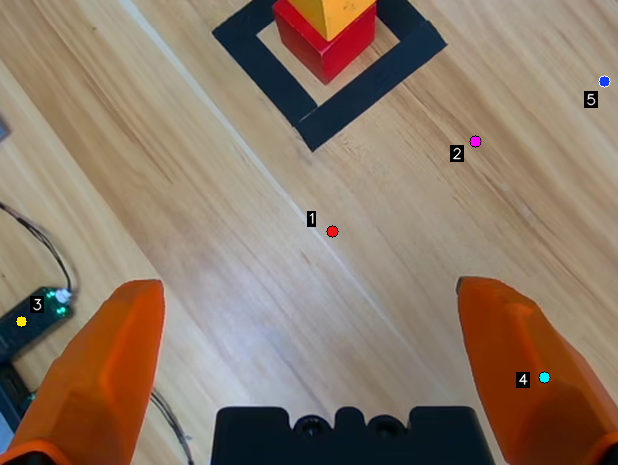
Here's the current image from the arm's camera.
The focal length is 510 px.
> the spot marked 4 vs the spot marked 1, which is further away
spot marked 1
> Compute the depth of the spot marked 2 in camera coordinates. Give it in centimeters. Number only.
30.4
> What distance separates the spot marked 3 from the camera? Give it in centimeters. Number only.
29.8
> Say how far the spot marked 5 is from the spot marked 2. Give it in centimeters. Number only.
8.0
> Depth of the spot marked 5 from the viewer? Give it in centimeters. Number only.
30.2
